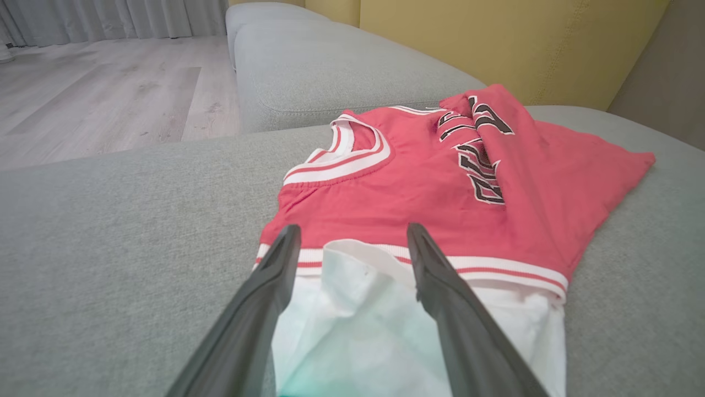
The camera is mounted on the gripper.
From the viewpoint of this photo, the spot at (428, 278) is 7.8 cm away.
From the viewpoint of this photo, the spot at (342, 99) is 48.7 cm away.
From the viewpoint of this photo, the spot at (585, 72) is 56.1 cm away.
